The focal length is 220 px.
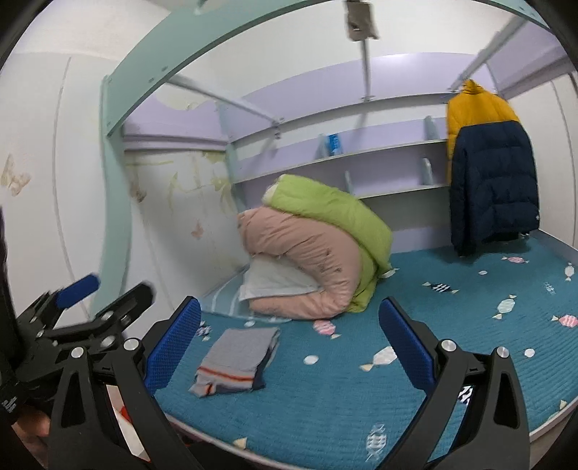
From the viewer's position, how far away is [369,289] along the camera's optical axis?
0.877 meters

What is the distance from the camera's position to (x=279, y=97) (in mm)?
1234

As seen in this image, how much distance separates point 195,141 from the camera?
1090 millimetres

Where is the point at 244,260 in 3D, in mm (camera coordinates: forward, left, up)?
(1462, 294, -167)

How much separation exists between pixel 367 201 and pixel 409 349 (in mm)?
1243

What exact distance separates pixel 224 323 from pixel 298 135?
1.124 meters

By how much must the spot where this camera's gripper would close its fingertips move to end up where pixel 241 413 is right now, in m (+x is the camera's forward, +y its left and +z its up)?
(0.302, 0.124, -0.424)

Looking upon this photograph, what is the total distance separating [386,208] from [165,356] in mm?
1300

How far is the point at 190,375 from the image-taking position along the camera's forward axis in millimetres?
596

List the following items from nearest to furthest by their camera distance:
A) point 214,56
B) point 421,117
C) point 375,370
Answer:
point 375,370 → point 421,117 → point 214,56

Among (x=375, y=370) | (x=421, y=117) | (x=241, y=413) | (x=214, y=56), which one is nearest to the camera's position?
(x=241, y=413)

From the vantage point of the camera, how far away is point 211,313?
1.004 m

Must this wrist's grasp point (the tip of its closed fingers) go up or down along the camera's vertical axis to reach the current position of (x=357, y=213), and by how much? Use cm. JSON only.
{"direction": "up", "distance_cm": 12.9}

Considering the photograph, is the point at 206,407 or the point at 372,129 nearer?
the point at 206,407

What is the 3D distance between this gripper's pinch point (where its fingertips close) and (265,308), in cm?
79.4

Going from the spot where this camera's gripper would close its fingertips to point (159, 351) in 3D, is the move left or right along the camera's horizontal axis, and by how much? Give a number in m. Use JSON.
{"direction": "left", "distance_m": 0.053}

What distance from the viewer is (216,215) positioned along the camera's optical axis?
4.146ft

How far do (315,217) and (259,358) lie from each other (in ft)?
1.801

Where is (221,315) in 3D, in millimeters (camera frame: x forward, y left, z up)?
(981, 318, -377)

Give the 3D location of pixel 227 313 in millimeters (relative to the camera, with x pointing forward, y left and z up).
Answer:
(966, 284, -362)

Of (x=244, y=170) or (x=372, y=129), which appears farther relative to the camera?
(x=244, y=170)

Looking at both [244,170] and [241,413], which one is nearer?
[241,413]

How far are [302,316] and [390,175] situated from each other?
2.861ft

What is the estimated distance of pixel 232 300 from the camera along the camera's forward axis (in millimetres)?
991

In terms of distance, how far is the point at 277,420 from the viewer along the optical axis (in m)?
0.404

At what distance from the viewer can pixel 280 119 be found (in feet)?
4.079

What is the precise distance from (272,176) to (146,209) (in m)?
0.802
